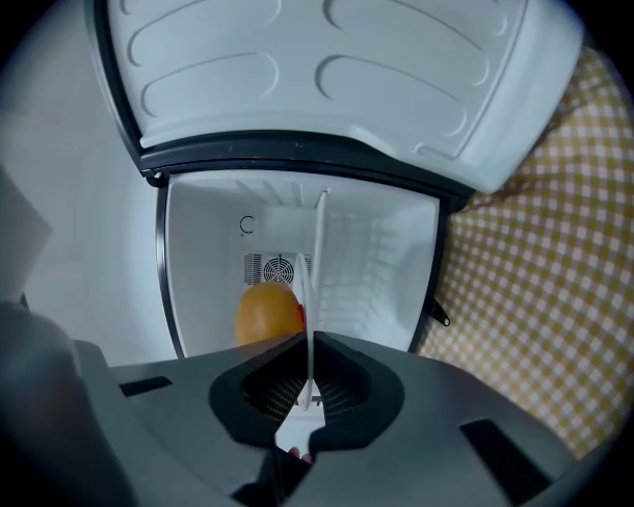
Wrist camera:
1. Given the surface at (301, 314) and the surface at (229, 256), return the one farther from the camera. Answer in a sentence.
Between the surface at (301, 314) and the surface at (229, 256), the one lying at greater depth is the surface at (229, 256).
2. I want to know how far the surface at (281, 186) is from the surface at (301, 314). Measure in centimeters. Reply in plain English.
Straight-line distance, the surface at (281, 186) to the surface at (301, 314): 17.7 centimeters.
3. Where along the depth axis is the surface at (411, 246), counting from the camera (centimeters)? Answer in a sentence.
From the lens, the surface at (411, 246) is about 26.2 centimeters away.
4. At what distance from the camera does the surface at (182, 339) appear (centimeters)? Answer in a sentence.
The z-distance from the camera to the surface at (182, 339) is 21.0 centimeters.
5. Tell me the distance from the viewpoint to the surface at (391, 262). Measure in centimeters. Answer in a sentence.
Looking through the camera, the surface at (391, 262) is about 32.6 centimeters away.
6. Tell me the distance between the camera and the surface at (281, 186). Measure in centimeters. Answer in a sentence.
In camera coordinates, the surface at (281, 186) has a depth of 21.6 centimeters.
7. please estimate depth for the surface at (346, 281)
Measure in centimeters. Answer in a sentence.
By my estimate, the surface at (346, 281) is 42.3 centimeters from the camera.
